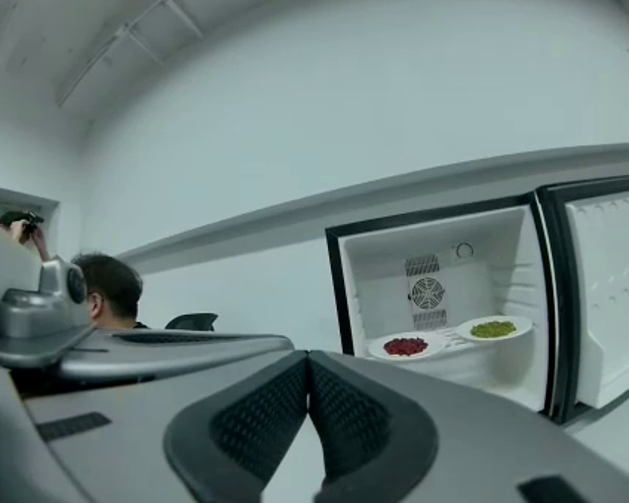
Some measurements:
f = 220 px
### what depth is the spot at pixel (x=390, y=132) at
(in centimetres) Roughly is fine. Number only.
81

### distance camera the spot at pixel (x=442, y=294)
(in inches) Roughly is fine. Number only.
21

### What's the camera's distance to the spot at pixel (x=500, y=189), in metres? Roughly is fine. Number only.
0.79

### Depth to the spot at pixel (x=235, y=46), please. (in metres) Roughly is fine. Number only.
1.10

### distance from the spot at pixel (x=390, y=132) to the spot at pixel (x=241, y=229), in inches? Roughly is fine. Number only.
33

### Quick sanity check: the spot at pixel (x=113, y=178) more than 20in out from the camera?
yes

